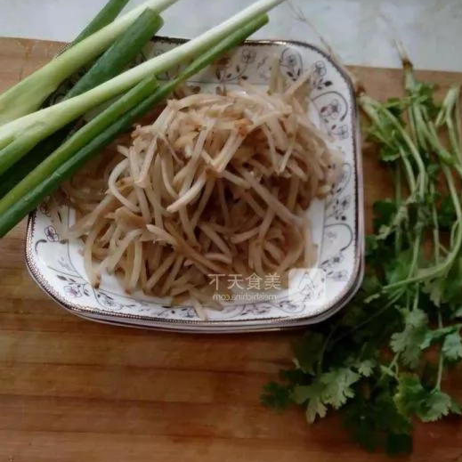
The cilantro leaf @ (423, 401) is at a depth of 61.3 centimeters.
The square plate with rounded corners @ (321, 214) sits 65.8 centimeters from the camera.
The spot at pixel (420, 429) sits 63.7 centimeters from the camera.
